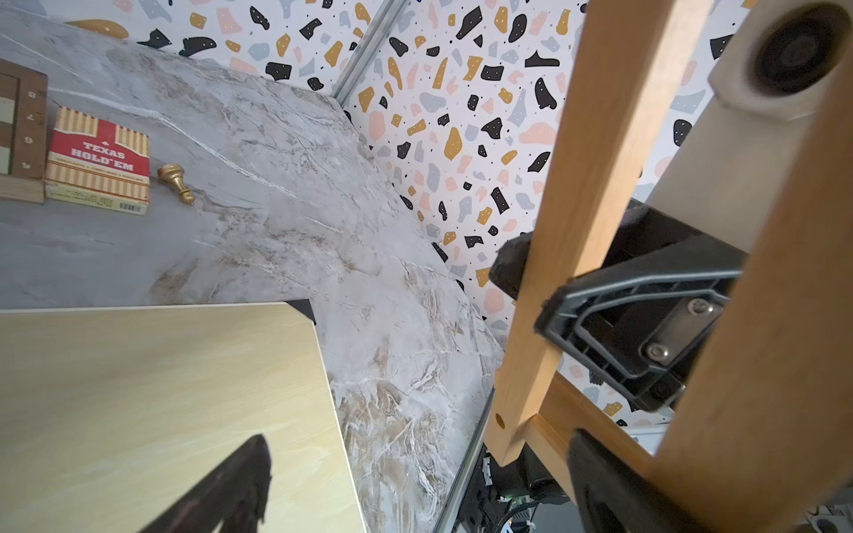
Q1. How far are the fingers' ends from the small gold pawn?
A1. Around 39.5cm.

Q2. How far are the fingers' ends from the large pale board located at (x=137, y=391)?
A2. Around 27.4cm.

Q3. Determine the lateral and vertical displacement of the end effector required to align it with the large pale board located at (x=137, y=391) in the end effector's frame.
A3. Left 22.9cm, down 9.7cm.

